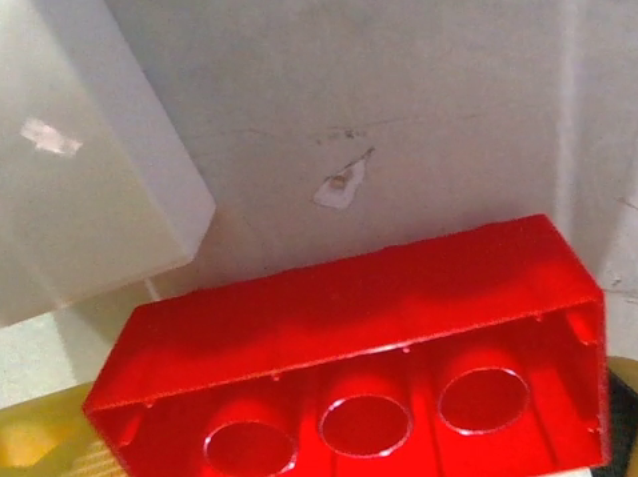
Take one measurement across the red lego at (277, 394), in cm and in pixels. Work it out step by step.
Actual span ≈ 6.6 cm
Edge pixels: (98, 429), (604, 333)
Apparent span = √((604 - 98)² + (429 - 333)²) = 515 px
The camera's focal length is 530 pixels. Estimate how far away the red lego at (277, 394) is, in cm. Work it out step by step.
Distance = focal length × actual span / apparent span = 530 × 6.6 / 515 = 6.8 cm
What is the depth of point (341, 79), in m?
0.072
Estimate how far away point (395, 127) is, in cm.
7.5
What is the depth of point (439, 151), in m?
0.077
